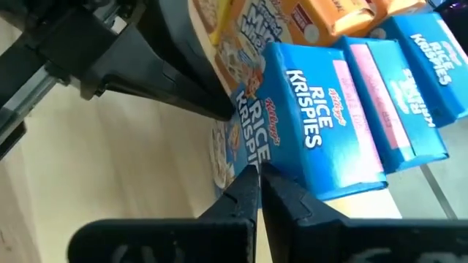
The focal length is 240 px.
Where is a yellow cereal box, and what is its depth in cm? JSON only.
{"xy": [213, 10], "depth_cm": 21.1}
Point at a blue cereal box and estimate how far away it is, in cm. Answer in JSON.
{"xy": [410, 145], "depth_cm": 11.0}
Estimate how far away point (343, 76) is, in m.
0.11
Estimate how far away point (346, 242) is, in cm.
3.6
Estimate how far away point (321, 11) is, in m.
0.13
